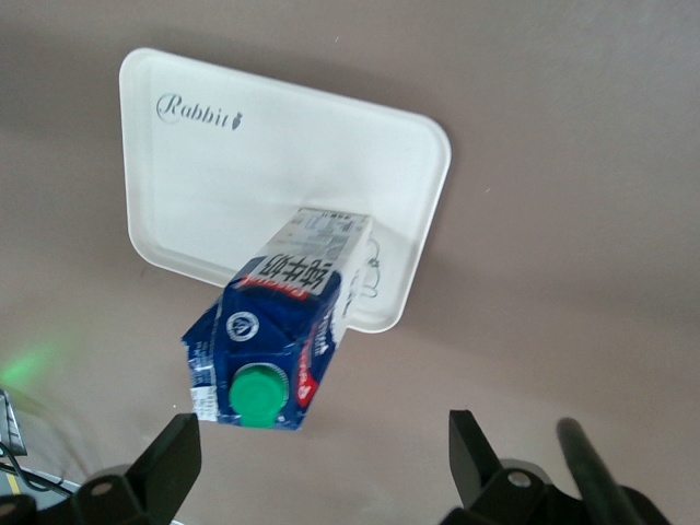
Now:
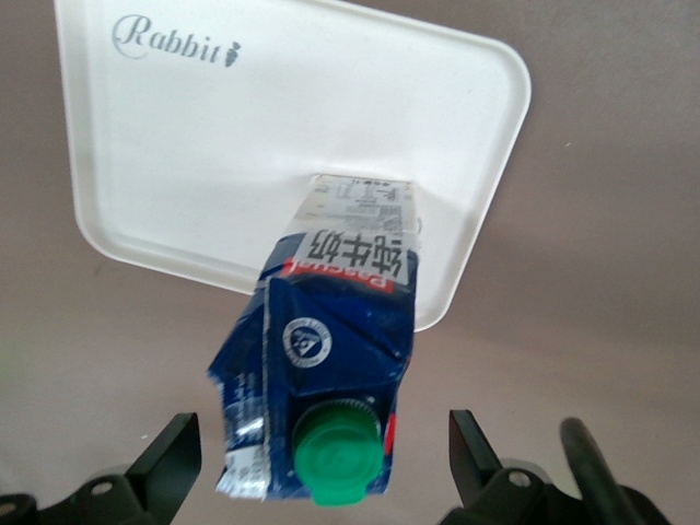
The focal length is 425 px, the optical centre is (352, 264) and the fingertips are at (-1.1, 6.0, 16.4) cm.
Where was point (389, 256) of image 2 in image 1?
[316, 275]
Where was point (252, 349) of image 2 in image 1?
[207, 328]
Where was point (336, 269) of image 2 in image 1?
[272, 283]
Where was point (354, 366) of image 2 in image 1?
[268, 342]
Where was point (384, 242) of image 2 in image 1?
[318, 264]
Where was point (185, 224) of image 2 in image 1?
[204, 241]
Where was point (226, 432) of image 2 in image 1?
[190, 375]
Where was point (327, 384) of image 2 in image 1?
[253, 352]
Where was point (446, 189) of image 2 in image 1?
[395, 222]
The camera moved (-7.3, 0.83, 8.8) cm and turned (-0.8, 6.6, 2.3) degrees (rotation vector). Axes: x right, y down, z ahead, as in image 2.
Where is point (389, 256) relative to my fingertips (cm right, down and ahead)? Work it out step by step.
Same point in image 1: (316, 275)
Lens distortion: small
Corrected for the turn = (316, 275) rotated by (0.8, -6.6, -2.3) degrees = (266, 272)
Parallax in x = 266 - 389 = -123 px
Pixels from centre = 266 - 352 = -86 px
Depth = (focal length × move right - pixels from centre × move ahead) / parallax = (425 × (-7.3) - (-86) × 8.8) / (-123) = (-3102.5 - (-756.8)) / (-123) = -2345.7 / (-123) = 19.1 cm
Right of the camera = (x - centre x) × depth / focal length = (389 - 352) × 19.1 / 425 = 1.7 cm
Down from the camera = (y - centre y) × depth / focal length = (256 - 264) × 19.1 / 425 = -0.4 cm
From the fingertips = (right, down, depth) - fingertips = (1.7, -0.4, 19.1) - (-1.1, 6.0, 16.4) = (2.8, -6.4, 2.7) cm
Between the fingers? no
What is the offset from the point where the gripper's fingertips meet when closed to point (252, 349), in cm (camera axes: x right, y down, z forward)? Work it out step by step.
Same point in image 1: (207, 328)
Lens distortion: small
Corrected for the turn = (207, 328) rotated by (0.8, -6.6, -2.3) degrees = (153, 332)
Parallax in x = 153 - 252 = -99 px
Pixels from centre = 153 - 352 = -199 px
Depth = (focal length × move right - pixels from centre × move ahead) / parallax = (425 × (-7.3) - (-199) × 8.8) / (-99) = (-3102.5 - (-1751.2)) / (-99) = -1351.3 / (-99) = 13.6 cm
Right of the camera = (x - centre x) × depth / focal length = (252 - 352) × 13.6 / 425 = -3.2 cm
Down from the camera = (y - centre y) × depth / focal length = (349 - 264) × 13.6 / 425 = 2.7 cm
From the fingertips = (right, down, depth) - fingertips = (-3.2, 2.7, 13.6) - (-1.1, 6.0, 16.4) = (-2.1, -3.3, -2.8) cm
Between the fingers? no
